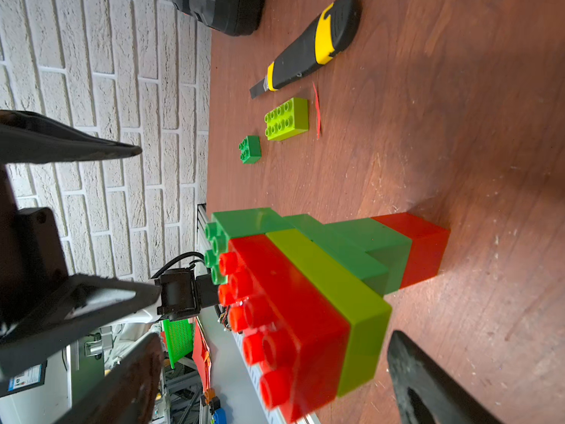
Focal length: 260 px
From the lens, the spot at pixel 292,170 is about 12.1 inches away.
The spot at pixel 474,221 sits 5.9 inches from the camera.
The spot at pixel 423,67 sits 6.5 inches from the camera.
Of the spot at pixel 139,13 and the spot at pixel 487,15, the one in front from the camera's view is the spot at pixel 487,15.
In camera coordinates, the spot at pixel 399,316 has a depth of 7.8 inches.
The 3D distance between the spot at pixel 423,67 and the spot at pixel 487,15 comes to 1.4 inches.
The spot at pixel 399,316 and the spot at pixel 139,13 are 27.9 inches apart.
